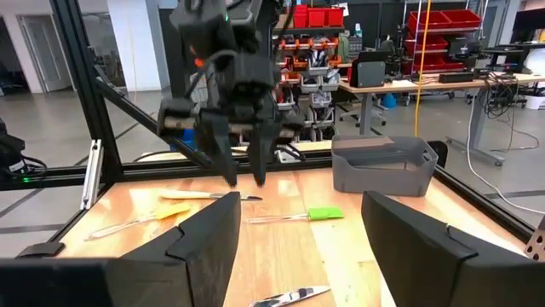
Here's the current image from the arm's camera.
- Which one's further back, the point at (25, 15) or the green-headed spatula seen at (322, 212)?
- The point at (25, 15).
- Which is the closer of the two, the point at (182, 179) or the point at (347, 217)?
- The point at (347, 217).
- Is the point at (42, 18) nearer to the point the photo was taken from than the point at (421, 191)?
- No.
- Quick one: depth of the point at (36, 104)?
- 5034 millimeters.
- How much distance separates the camera from the point at (139, 218)?
- 502 millimeters.
